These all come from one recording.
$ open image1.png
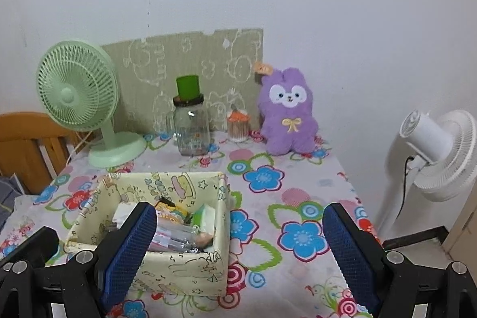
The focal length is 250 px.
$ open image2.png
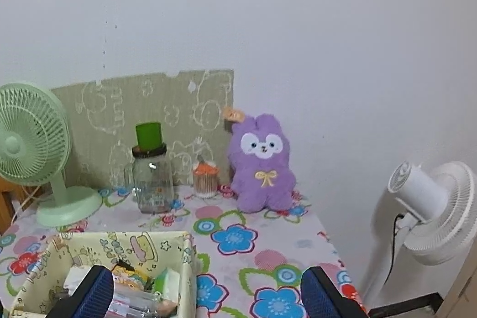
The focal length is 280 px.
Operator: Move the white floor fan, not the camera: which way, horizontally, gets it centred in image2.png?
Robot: Left.
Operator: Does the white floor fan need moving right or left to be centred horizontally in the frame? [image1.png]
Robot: Left.
